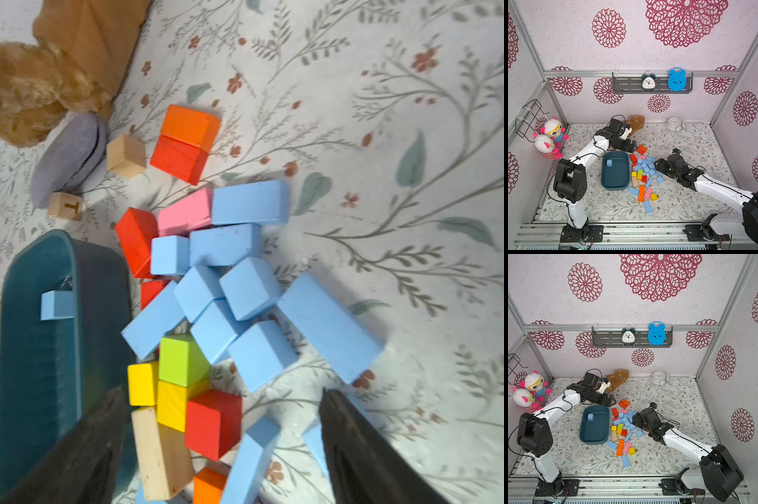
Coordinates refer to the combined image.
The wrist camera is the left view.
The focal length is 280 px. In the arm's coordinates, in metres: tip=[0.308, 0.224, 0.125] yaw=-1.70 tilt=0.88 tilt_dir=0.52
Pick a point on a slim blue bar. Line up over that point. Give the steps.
Slim blue bar: pixel (253, 454)
Where the gripper would land: (327, 360)
Offset right in the picture ≈ -0.041 m
Offset up in the picture ≈ -0.053 m
Picture right, in the arm's axes = (cos(yaw), sin(yaw)) = (cos(-1.70), sin(-1.70)) = (-0.129, -0.992)
Picture up, in the arm's axes = (-sin(yaw), cos(yaw)) = (0.992, -0.129)
Move = offset right × picture right + offset up × picture up = -0.041 × (-0.129, -0.992) + (-0.053) × (0.992, -0.129) = (-0.047, 0.048) m
Target = tip + move = (0.308, 0.224) + (-0.047, 0.048) = (0.261, 0.272) m
Distance to move = √((-0.047)² + 0.048²) = 0.067 m
Lined up already (within 0.02 m)? 0.067 ≥ 0.02, so no
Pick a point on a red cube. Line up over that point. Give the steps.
Red cube: pixel (210, 423)
Where the gripper would land: (327, 360)
Offset right in the picture ≈ -0.072 m
Offset up in the picture ≈ -0.042 m
Picture right, in the arm's axes = (cos(yaw), sin(yaw)) = (cos(-1.70), sin(-1.70)) = (-0.129, -0.992)
Picture up, in the arm's axes = (-sin(yaw), cos(yaw)) = (0.992, -0.129)
Move = offset right × picture right + offset up × picture up = -0.072 × (-0.129, -0.992) + (-0.042) × (0.992, -0.129) = (-0.032, 0.077) m
Target = tip + move = (0.308, 0.224) + (-0.032, 0.077) = (0.276, 0.301) m
Distance to move = √((-0.032)² + 0.077²) = 0.083 m
Lined up already (within 0.02 m)? 0.083 ≥ 0.02, so no
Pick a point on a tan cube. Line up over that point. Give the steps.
Tan cube: pixel (65, 205)
Where the gripper would land: (327, 360)
Offset right in the picture ≈ -0.310 m
Offset up in the picture ≈ 0.150 m
Picture right, in the arm's axes = (cos(yaw), sin(yaw)) = (cos(-1.70), sin(-1.70)) = (-0.129, -0.992)
Picture up, in the arm's axes = (-sin(yaw), cos(yaw)) = (0.992, -0.129)
Move = offset right × picture right + offset up × picture up = -0.310 × (-0.129, -0.992) + 0.150 × (0.992, -0.129) = (0.189, 0.288) m
Target = tip + move = (0.308, 0.224) + (0.189, 0.288) = (0.497, 0.512) m
Distance to move = √(0.189² + 0.288²) = 0.344 m
Lined up already (within 0.02 m)? 0.344 ≥ 0.02, so no
